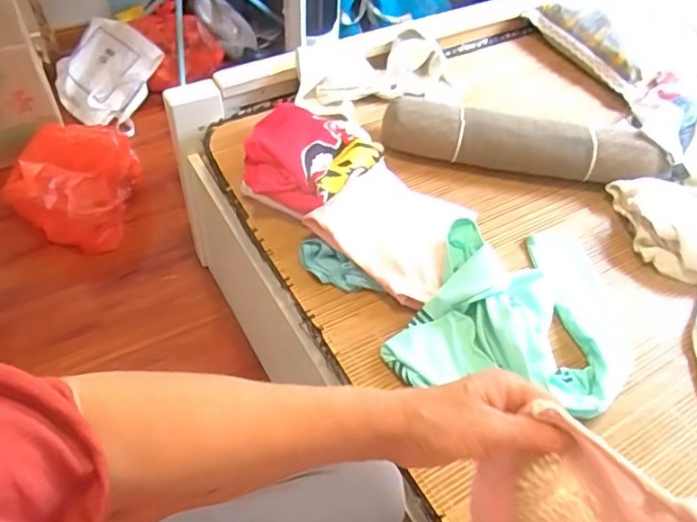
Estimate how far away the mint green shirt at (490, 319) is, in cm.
84.9
